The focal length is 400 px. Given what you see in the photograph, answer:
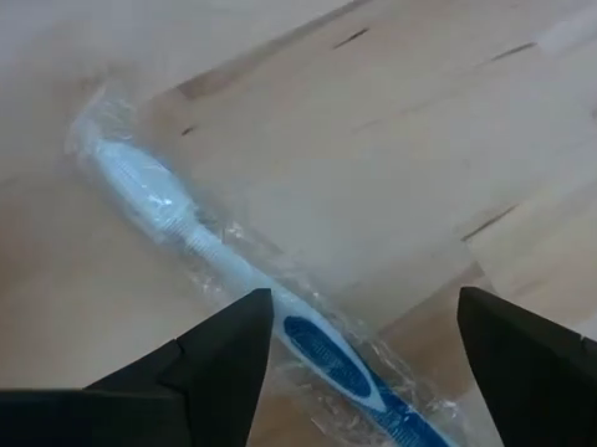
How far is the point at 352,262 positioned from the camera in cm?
12.3

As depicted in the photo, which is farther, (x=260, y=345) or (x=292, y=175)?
(x=292, y=175)

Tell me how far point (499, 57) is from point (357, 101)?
5.3 centimetres

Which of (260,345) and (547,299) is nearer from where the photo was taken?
(260,345)

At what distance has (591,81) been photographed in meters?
0.130

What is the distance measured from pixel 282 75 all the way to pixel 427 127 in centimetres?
5.2

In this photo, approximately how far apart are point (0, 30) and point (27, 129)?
1.57 inches

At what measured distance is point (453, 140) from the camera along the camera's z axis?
12.9cm

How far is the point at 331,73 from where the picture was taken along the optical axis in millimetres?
137

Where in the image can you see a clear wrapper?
(228, 263)

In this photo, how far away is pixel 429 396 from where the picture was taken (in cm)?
11.3

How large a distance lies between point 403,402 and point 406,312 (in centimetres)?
2.5

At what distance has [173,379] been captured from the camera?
62 millimetres

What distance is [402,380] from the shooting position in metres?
0.115

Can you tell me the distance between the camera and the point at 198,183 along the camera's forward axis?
0.432 ft

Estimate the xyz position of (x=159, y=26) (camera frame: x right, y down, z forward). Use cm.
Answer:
(-4.8, -6.9, 14.5)

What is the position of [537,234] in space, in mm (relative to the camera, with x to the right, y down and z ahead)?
(76, 3, 121)
